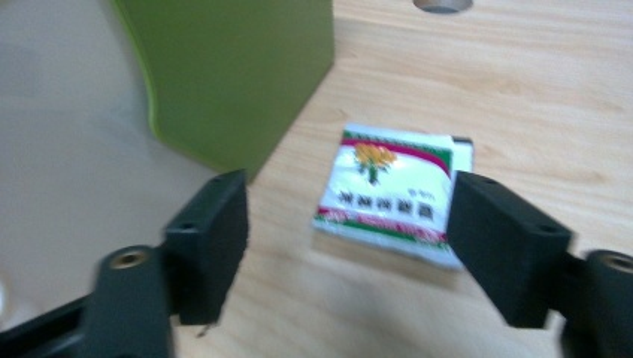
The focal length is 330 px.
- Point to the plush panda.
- I don't see any plush panda in this image.
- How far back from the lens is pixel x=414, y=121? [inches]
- Approximately 8 inches.
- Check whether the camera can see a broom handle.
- No
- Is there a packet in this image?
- Yes
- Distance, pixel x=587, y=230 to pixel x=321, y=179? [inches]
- The distance is about 5 inches.
